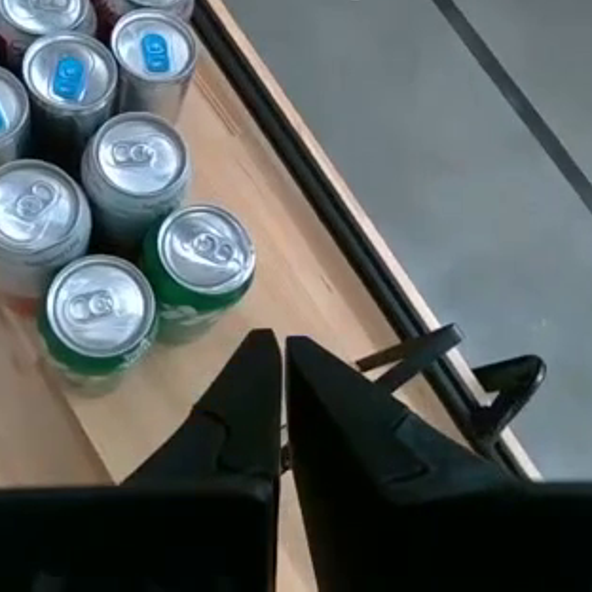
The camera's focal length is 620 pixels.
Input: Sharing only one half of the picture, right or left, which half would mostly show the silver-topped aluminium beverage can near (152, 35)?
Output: left
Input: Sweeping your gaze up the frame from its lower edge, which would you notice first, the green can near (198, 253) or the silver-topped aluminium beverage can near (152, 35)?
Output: the green can
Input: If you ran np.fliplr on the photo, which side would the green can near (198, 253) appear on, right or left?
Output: right
